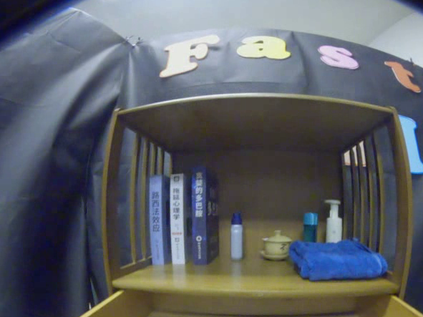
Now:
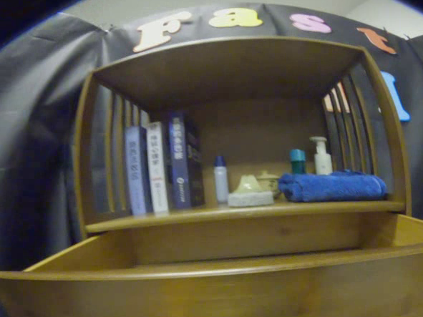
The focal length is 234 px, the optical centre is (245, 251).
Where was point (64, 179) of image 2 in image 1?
[85, 208]
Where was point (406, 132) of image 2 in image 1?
[418, 188]
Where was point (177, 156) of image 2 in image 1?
[198, 214]
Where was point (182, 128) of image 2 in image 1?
[203, 184]
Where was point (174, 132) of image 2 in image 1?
[196, 188]
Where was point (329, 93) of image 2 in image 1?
[350, 149]
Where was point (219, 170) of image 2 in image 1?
[235, 228]
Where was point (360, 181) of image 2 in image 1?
[363, 262]
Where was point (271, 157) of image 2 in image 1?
[286, 214]
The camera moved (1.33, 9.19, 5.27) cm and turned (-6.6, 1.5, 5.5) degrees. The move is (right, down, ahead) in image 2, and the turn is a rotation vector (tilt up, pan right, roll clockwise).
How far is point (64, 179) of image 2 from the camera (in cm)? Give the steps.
Match in image 1: (85, 208)
Lens distortion: too large to triangulate
Depth ≈ 58.7 cm
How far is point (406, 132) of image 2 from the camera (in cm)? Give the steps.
Match in image 1: (418, 188)
Lens distortion: too large to triangulate
Depth ≈ 63.6 cm
